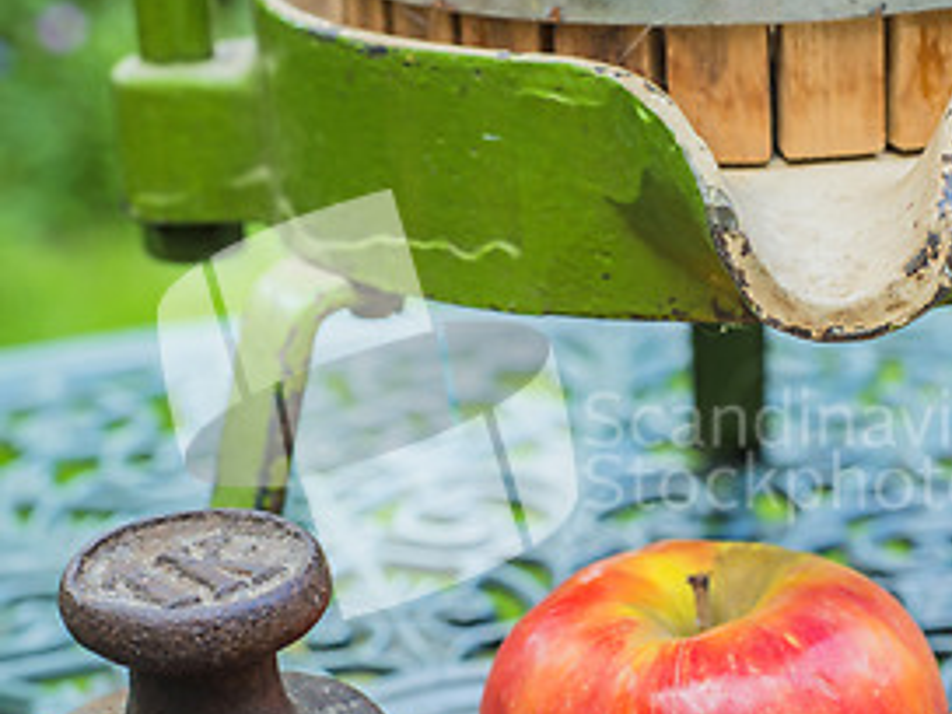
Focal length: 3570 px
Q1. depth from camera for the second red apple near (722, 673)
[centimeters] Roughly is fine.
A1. 57

